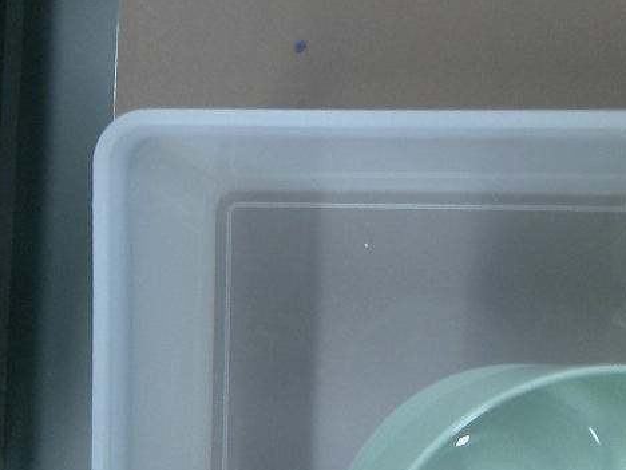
Question: The surface at (6, 445): how much farther than the surface at (545, 193)?
[A] 16.2 in
[B] 32.1 in
Answer: B

Question: distance from camera to the surface at (623, 170)?
[A] 19.1 in
[B] 9.3 in
Answer: B

Question: The surface at (349, 299) is how far from the camera?
[A] 6.6 in
[B] 10.2 in
[C] 15.7 in
Answer: B

Question: Compute the norm of the vector from the surface at (412, 180) to the surface at (233, 455).
[A] 15.7 in
[B] 9.2 in
[C] 3.2 in
[D] 5.4 in
Answer: D

